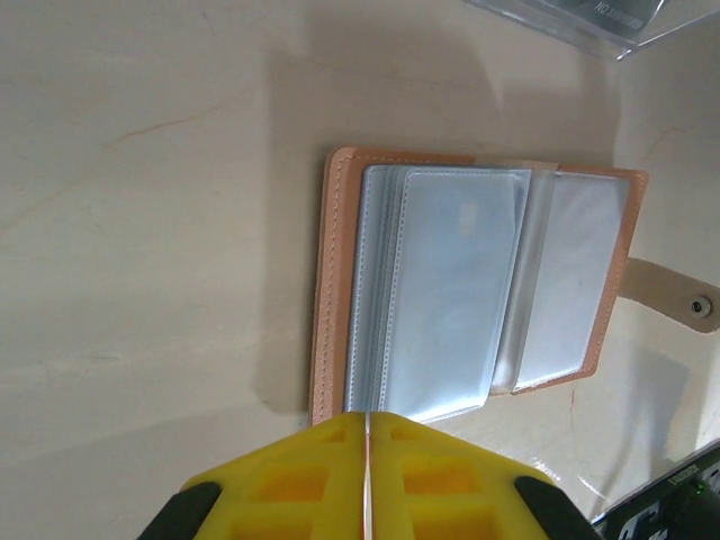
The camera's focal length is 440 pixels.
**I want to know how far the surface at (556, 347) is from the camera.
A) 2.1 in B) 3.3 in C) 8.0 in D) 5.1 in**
C)

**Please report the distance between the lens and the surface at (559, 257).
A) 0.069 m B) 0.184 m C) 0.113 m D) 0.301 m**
B)

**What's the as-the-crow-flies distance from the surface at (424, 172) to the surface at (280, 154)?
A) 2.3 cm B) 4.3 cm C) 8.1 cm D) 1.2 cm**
B)

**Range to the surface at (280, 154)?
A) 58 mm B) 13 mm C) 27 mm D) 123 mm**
D)

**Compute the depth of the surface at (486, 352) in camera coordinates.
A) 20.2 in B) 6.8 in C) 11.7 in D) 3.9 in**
B)

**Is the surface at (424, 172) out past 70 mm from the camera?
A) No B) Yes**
B)

